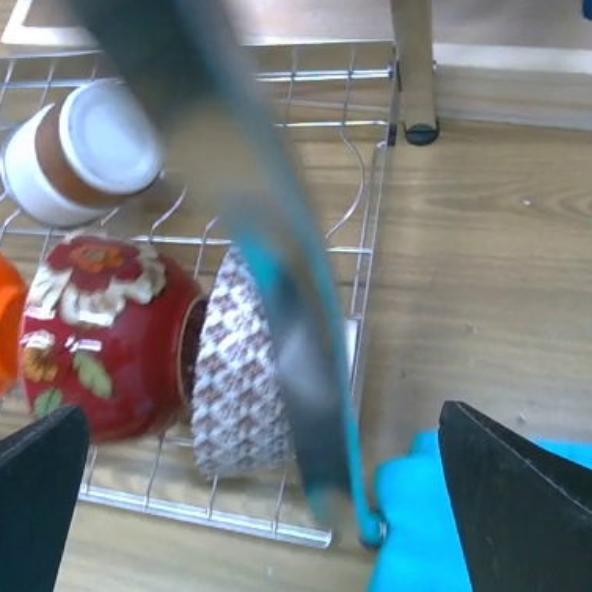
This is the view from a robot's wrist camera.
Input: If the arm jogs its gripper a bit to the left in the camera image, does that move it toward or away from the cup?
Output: Toward
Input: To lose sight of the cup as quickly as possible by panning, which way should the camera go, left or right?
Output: Right
